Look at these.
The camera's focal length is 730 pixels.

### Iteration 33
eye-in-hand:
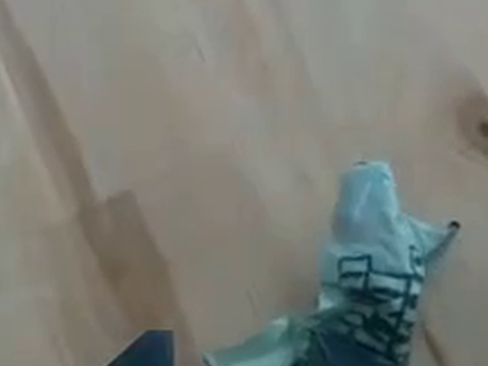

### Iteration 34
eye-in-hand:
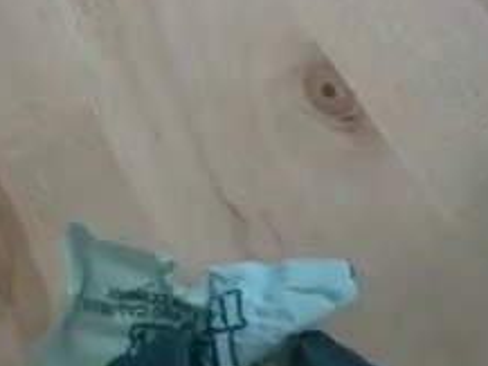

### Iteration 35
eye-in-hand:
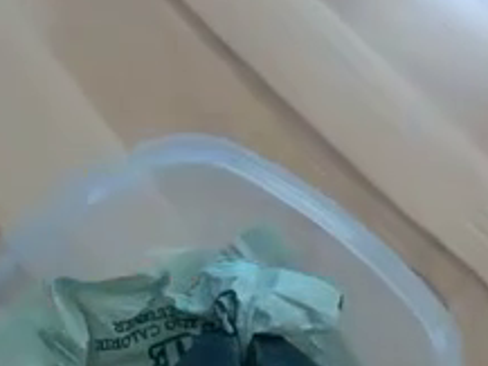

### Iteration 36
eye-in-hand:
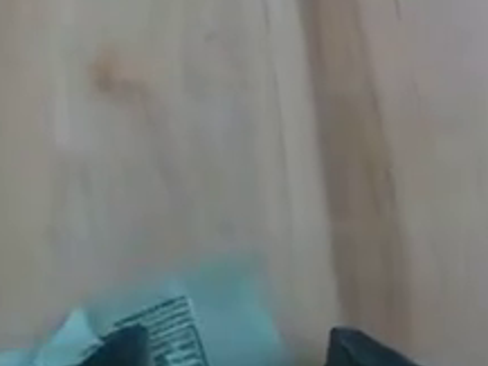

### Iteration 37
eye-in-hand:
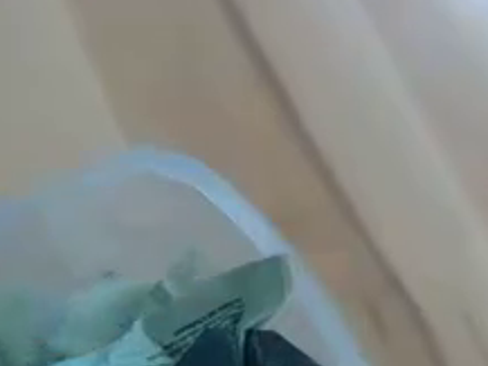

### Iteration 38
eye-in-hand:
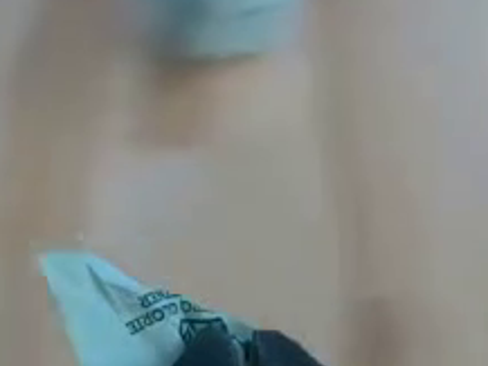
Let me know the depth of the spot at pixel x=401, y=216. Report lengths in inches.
11.1 in

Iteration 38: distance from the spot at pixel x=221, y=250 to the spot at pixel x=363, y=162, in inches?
2.8 in

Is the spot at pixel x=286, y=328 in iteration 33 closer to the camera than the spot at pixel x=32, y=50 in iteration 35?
yes

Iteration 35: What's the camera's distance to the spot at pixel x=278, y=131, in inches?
8.9 in

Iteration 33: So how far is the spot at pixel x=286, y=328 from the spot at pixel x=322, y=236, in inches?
0.8 in

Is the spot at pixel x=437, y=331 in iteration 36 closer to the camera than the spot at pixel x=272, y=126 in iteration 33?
yes

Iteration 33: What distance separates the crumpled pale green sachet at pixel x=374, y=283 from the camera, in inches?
4.2 in

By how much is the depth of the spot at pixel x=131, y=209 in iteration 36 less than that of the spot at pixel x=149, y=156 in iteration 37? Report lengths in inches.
3.4 in

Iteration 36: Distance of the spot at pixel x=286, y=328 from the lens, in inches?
4.3 in

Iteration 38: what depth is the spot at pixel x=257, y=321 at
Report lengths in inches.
9.8 in

